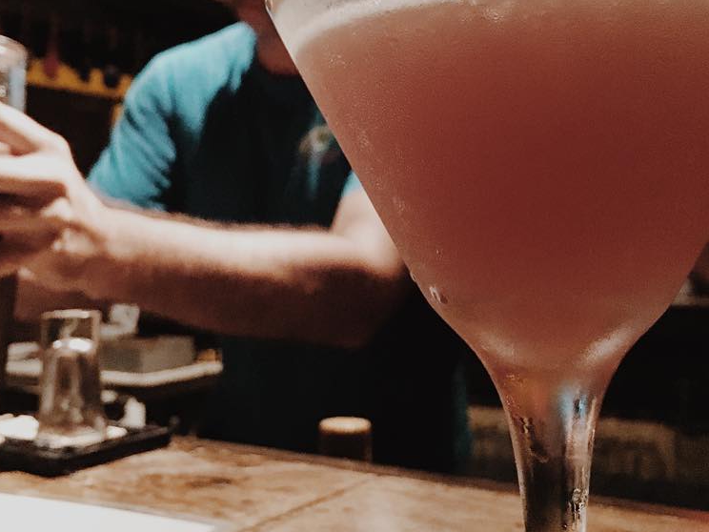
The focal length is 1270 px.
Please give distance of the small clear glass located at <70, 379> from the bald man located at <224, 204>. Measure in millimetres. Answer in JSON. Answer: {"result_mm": 561}
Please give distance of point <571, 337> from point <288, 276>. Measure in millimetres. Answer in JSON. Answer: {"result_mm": 608}
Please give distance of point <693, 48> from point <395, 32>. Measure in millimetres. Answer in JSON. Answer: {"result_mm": 135}
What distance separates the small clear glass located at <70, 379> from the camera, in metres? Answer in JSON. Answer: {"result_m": 0.886}
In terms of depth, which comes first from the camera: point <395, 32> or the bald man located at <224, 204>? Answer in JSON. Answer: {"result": "point <395, 32>"}
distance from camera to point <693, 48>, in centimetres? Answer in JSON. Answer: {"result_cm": 56.8}
